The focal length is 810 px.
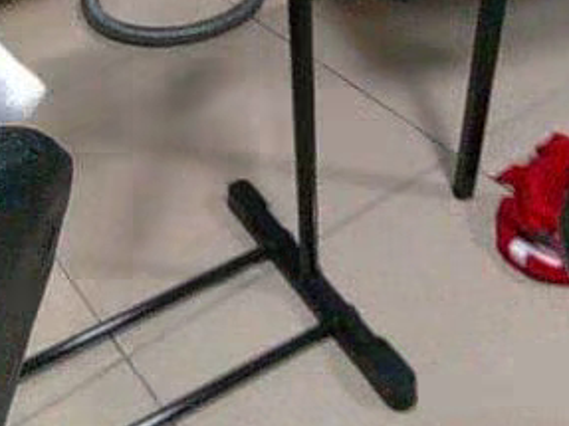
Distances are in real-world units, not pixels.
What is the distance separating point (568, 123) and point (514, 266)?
28.1 centimetres

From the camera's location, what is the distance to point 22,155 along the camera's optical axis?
0.09 m

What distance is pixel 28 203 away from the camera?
0.09 metres

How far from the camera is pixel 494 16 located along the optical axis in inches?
32.86

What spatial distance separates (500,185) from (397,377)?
323 mm

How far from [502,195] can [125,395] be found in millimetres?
514

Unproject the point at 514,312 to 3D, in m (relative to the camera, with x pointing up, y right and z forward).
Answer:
(-0.107, 0.252, 0.910)

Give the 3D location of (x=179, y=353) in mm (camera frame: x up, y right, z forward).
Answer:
(-152, -116, 900)

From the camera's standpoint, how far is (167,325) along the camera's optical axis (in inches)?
36.37

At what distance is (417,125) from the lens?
1.13 meters

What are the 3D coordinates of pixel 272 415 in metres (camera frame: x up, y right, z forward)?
(-0.204, -0.013, 0.850)

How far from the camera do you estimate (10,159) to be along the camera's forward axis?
87 mm

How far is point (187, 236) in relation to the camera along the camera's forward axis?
1.01 meters

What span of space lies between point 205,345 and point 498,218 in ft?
1.25

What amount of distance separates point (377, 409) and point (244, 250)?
0.832 ft

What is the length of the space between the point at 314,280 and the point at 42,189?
0.82 meters

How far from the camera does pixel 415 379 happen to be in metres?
0.84

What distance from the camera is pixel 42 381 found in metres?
0.89
